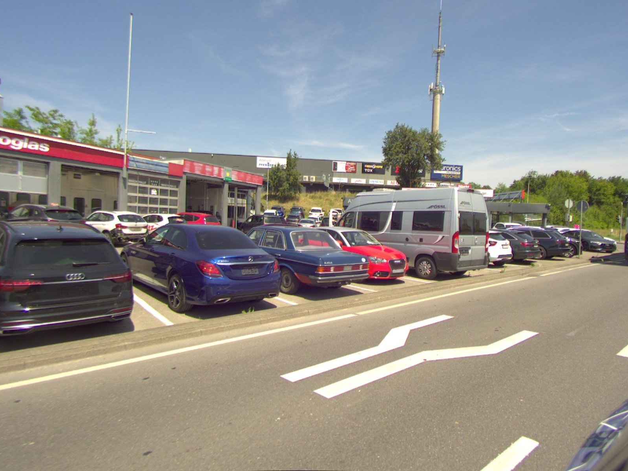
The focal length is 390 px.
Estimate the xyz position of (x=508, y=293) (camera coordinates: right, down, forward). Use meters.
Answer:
(4.49, 1.29, 9.20)

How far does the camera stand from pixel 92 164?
19.9 meters

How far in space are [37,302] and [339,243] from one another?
6.35 meters

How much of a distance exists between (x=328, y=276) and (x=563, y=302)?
4889mm

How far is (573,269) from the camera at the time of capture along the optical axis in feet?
49.2

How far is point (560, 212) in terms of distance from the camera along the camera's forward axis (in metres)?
66.9

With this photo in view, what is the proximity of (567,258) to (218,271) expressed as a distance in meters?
19.4

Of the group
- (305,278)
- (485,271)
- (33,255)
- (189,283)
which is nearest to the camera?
(33,255)

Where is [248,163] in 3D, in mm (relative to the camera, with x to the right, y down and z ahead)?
(-13092, -13954, 77499)

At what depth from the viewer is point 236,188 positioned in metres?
35.1

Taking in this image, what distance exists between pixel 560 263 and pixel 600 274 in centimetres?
262

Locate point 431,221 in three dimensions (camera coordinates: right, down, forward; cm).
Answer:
(349, -39, 1175)

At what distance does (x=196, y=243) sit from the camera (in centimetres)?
664

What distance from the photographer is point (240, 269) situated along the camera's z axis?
643cm

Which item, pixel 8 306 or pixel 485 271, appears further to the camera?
pixel 485 271

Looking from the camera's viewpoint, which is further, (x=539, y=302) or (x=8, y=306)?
(x=539, y=302)

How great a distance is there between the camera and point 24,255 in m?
4.57

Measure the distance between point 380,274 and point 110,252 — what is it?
678cm

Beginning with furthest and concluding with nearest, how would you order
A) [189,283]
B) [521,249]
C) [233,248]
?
[521,249] → [233,248] → [189,283]

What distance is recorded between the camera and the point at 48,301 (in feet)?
14.8

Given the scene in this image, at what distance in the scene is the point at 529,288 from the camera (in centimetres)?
1012

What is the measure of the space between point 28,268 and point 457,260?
389 inches

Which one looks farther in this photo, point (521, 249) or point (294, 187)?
point (294, 187)
